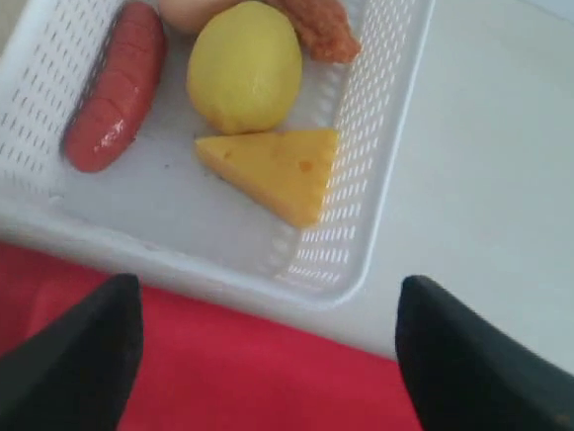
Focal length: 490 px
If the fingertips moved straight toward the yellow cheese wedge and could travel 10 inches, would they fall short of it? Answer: no
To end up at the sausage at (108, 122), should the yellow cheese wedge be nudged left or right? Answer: left
